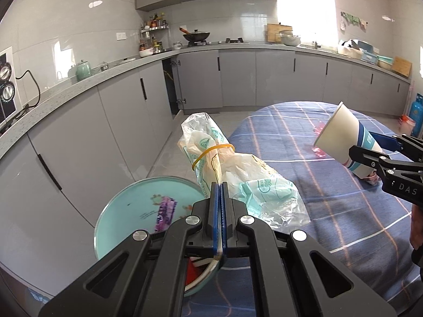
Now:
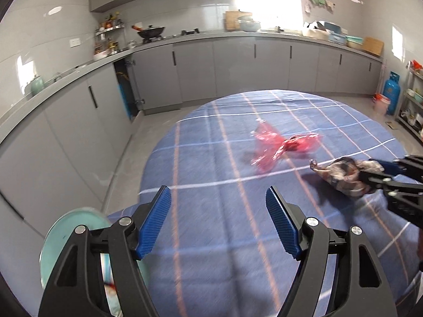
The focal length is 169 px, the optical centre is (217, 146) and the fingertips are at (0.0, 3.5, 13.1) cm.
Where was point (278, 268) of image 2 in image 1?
[338, 216]
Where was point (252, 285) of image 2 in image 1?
[324, 224]
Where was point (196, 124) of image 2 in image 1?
[264, 120]
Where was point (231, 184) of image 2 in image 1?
[300, 162]
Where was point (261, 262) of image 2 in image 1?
[327, 211]
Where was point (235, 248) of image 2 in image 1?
[310, 201]
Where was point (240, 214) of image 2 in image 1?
[309, 181]
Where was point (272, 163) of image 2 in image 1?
[325, 153]
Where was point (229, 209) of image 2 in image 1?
[301, 177]
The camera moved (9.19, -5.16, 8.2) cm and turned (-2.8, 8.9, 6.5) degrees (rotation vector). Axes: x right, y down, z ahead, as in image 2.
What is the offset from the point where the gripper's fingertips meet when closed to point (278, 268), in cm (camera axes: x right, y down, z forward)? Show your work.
Same point in image 1: (338, 216)
Lens distortion: too large to triangulate
Estimated depth: about 12.9 cm
Right of the camera: about 6.2 cm
Down from the camera: about 12.5 cm
From the fingertips = (right, down, depth) - fingertips = (6.2, 12.5, 12.9) - (0.0, 3.5, 13.1) = (6.2, 9.0, -0.2) cm
Between the fingers? no
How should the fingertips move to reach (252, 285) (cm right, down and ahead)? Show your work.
Same point in image 1: (324, 224)
Lens distortion: too large to triangulate
Estimated depth: about 11.7 cm
Right of the camera: about 3.3 cm
Down from the camera: about 13.3 cm
From the fingertips = (right, down, depth) - fingertips = (3.3, 13.3, 11.7) - (0.0, 3.5, 13.1) = (3.3, 9.8, -1.4) cm
Between the fingers? no
